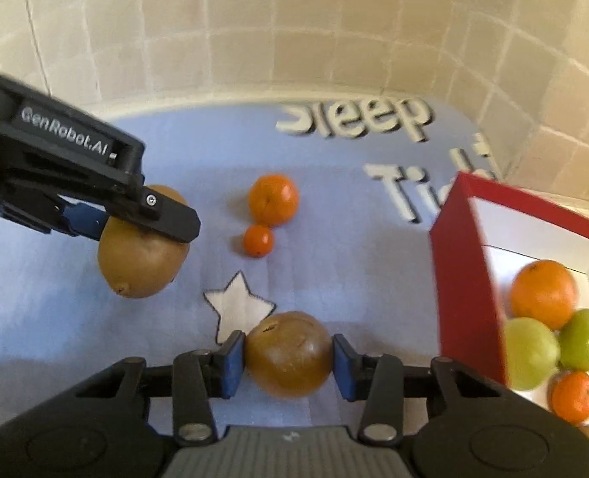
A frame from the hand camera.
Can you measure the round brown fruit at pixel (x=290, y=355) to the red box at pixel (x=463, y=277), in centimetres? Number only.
12.5
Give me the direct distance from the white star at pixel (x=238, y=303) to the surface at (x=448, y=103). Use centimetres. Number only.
33.2
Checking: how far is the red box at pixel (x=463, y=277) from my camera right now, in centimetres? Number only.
17.7
